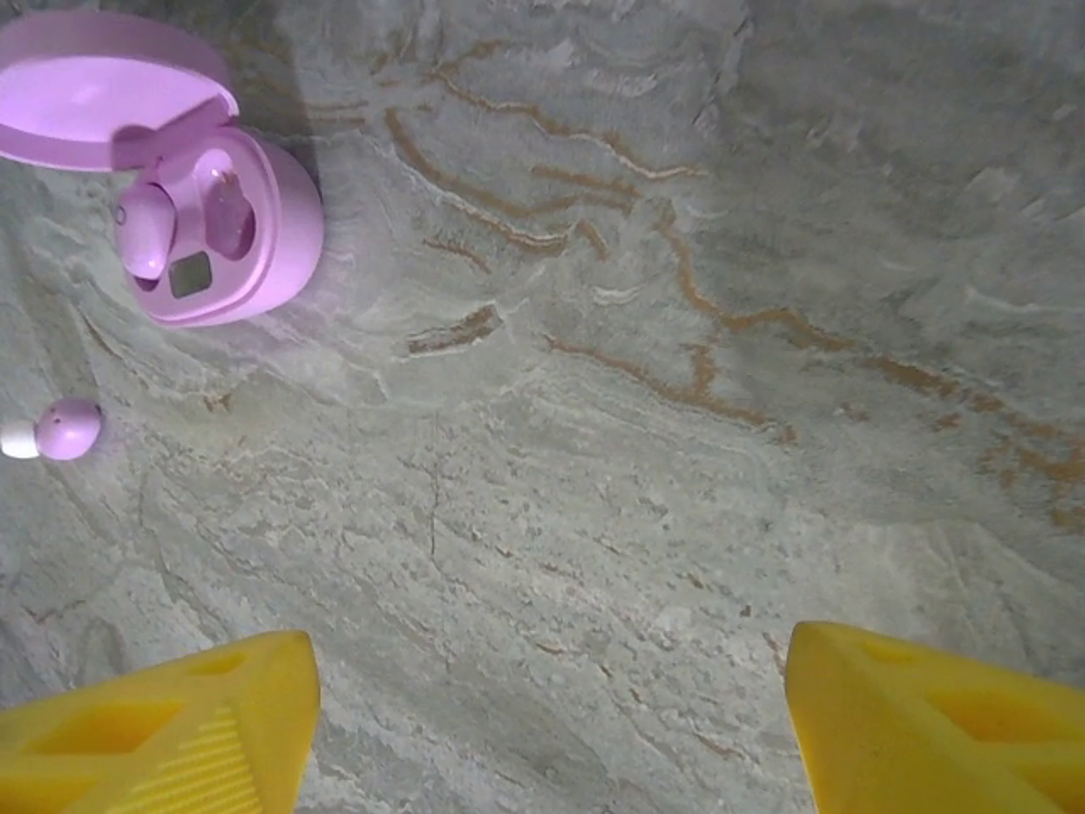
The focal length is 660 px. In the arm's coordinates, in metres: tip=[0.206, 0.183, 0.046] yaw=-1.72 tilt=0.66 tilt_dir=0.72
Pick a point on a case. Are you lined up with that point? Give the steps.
Case: at (221, 221)
Where the gripper would land if lowered straight down: (640, 594)
Offset right in the image ≈ -0.088 m
Offset up in the image ≈ 0.077 m
Image right, in the arm's axes = (cos(yaw), sin(yaw)) = (cos(-1.72), sin(-1.72)) = (-0.149, -0.989)
Image up, in the arm's axes = (-sin(yaw), cos(yaw)) = (0.989, -0.149)
Move = offset right × image right + offset up × image up = -0.088 × (-0.149, -0.989) + 0.077 × (0.989, -0.149) = (0.089, 0.076) m
New position = tip + move = (0.206, 0.183) + (0.089, 0.076) = (0.295, 0.259) m
Distance to move = √(0.089² + 0.076²) = 0.117 m
Lined up (within 0.02 m)? 0.117 ≥ 0.02, so no
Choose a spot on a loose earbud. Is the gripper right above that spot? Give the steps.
Loose earbud: at (60, 431)
Where the gripper would land if lowered straight down: (640, 594)
Offset right in the image ≈ -0.183 m
Offset up in the image ≈ 0.028 m
Image right, in the arm's axes = (cos(yaw), sin(yaw)) = (cos(-1.72), sin(-1.72)) = (-0.149, -0.989)
Image up, in the arm's axes = (-sin(yaw), cos(yaw)) = (0.989, -0.149)
Move = offset right × image right + offset up × image up = -0.183 × (-0.149, -0.989) + 0.028 × (0.989, -0.149) = (0.055, 0.177) m
New position = tip + move = (0.206, 0.183) + (0.055, 0.177) = (0.261, 0.360) m
Distance to move = √(0.055² + 0.177²) = 0.185 m
Lined up (within 0.02 m)? 0.185 ≥ 0.02, so no
